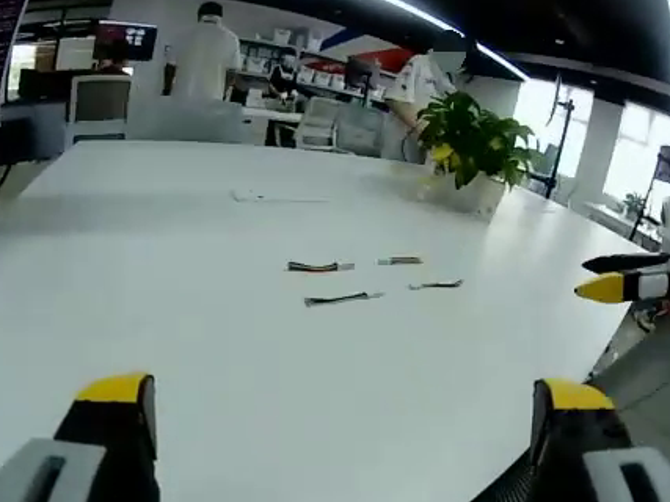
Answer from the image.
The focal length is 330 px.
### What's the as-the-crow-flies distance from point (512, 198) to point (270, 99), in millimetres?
Approximately 3740 millimetres

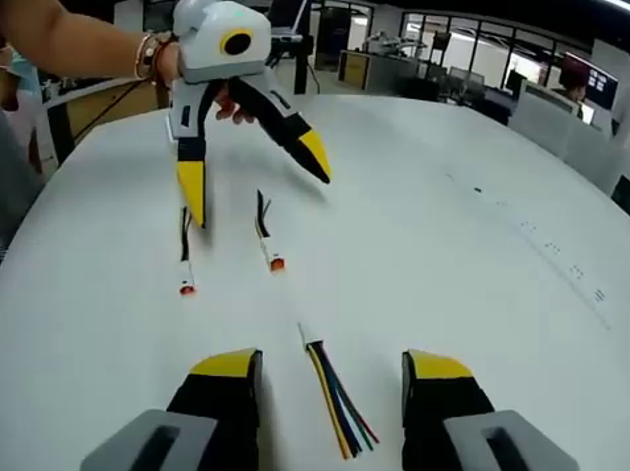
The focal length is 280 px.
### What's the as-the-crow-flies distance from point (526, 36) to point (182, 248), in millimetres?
Approximately 6243 millimetres

